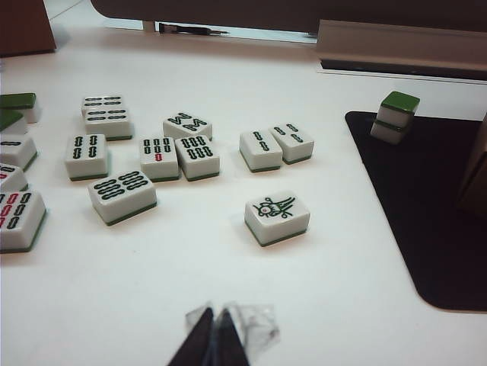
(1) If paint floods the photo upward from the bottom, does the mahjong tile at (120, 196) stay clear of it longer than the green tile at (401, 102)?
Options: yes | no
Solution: no
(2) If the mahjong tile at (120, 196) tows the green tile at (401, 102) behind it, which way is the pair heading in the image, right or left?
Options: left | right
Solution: left
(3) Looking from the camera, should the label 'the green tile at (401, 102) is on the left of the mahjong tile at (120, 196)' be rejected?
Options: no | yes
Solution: yes
